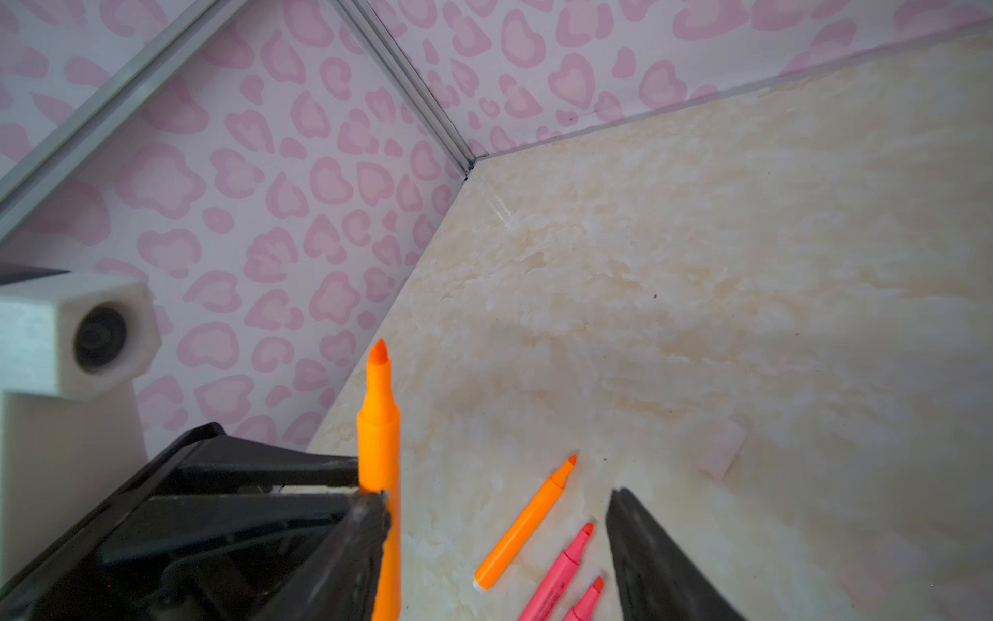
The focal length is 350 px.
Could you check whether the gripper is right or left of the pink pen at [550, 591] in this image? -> left
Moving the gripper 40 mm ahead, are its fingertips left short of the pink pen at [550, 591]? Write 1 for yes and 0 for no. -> 1
